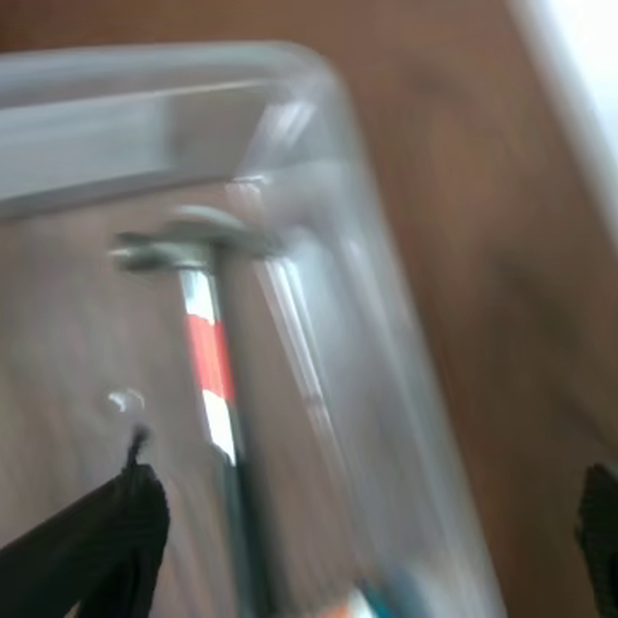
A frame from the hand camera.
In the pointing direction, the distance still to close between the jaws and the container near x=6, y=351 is 12.7 cm.
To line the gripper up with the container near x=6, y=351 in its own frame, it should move 15.0 cm left and 4.0 cm down.
